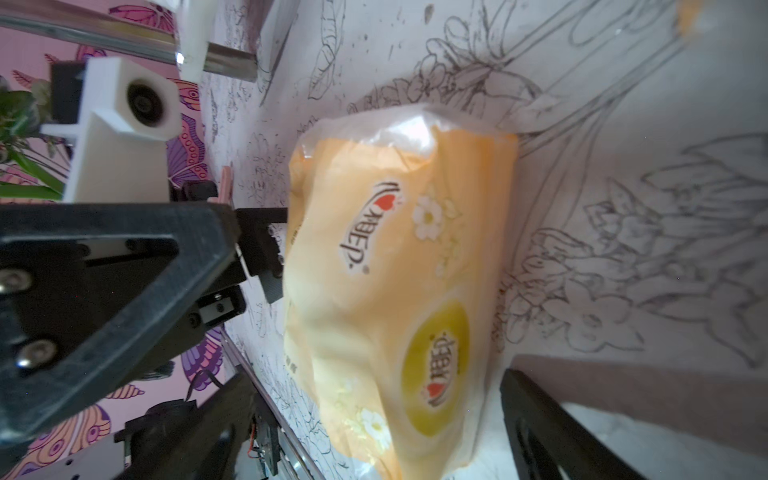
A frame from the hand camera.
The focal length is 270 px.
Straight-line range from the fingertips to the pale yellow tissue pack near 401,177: 69 millimetres.
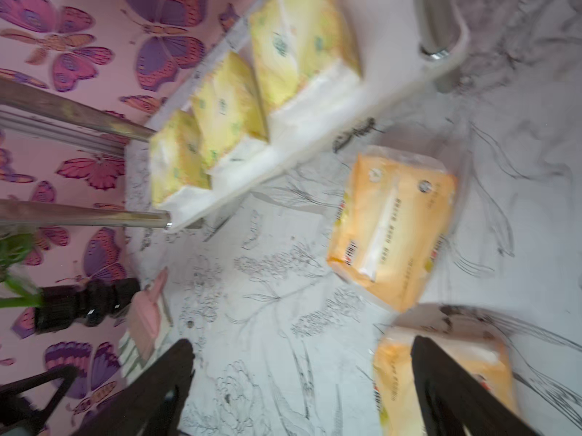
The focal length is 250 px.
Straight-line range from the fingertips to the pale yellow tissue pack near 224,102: 308 millimetres.
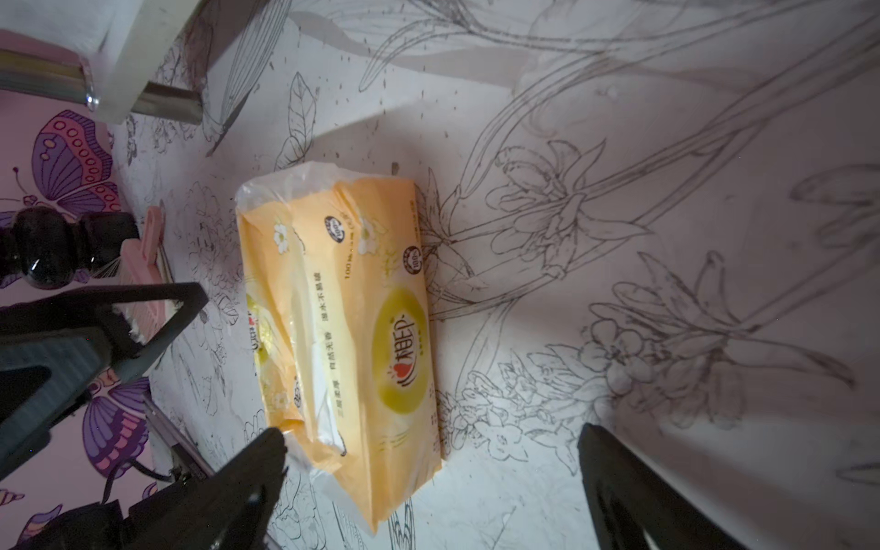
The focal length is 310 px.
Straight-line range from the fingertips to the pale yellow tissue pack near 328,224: 76 millimetres.
